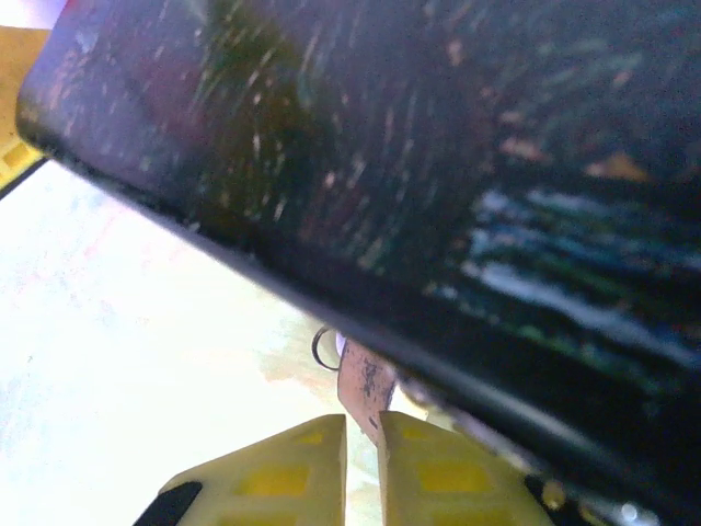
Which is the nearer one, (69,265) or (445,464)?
(445,464)

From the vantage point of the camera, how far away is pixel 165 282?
0.192 metres

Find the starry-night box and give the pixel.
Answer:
(383, 164)

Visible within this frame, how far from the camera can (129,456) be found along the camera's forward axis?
17.3cm

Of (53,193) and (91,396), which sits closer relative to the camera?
(91,396)

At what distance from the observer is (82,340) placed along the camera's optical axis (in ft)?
0.727

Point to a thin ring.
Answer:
(325, 349)

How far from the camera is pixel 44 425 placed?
220 mm

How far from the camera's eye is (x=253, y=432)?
139 millimetres

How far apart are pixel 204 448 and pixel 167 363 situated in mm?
43

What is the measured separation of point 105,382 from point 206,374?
0.073m

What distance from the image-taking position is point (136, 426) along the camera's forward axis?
0.175m

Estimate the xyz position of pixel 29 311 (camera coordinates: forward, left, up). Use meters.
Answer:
(0.272, 0.210, -0.031)

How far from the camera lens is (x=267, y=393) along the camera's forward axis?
0.140m

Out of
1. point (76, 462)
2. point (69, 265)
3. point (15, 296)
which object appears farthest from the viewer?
point (15, 296)

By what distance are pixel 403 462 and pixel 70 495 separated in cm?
19.5

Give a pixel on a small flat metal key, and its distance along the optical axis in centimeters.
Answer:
(367,386), 11.6 centimeters

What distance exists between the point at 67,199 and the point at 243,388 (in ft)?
0.750

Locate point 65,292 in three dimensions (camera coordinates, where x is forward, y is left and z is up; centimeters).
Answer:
(25.0, 17.1, -1.7)

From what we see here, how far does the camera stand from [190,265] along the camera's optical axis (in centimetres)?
18.5
